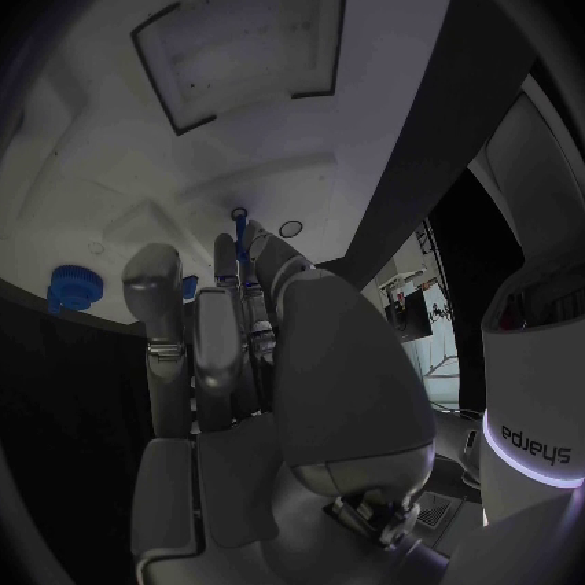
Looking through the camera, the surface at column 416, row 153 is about 0.12 m away.
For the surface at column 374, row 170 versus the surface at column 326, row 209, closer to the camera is the surface at column 374, row 170.
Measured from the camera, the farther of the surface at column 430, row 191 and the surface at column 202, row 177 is the surface at column 430, row 191.
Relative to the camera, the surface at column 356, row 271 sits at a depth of 0.35 m.
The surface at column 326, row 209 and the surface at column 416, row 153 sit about 0.09 m from each other.
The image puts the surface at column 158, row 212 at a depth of 0.10 m.
